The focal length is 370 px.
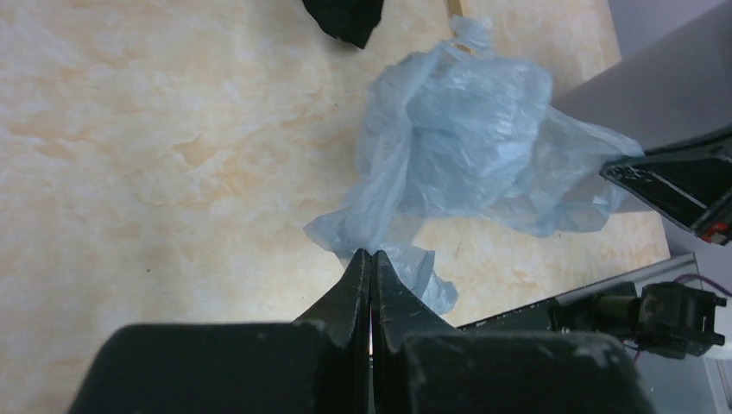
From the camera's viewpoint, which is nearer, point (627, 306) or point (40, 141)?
point (40, 141)

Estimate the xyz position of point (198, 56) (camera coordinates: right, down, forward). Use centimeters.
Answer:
(-18.2, -15.8, 38.6)

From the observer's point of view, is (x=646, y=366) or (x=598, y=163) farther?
(x=646, y=366)

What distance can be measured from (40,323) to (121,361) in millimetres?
377

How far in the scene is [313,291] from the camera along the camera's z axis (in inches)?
15.78

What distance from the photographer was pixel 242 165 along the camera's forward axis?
0.389m

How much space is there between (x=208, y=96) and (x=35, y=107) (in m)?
0.142

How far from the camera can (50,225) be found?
31.4 centimetres

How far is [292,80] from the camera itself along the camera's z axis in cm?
42.7

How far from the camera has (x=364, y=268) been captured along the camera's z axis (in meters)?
0.118

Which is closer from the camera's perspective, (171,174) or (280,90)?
(171,174)

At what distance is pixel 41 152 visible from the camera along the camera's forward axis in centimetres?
31.9

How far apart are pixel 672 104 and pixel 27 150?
63.4cm

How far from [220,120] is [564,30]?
0.616 meters

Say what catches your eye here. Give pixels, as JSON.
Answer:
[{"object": "film", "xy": [449, 138]}]

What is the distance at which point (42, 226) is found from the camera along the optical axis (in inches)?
12.27

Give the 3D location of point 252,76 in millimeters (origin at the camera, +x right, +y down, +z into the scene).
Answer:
(-132, -144, 408)

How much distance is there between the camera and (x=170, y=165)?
0.360m
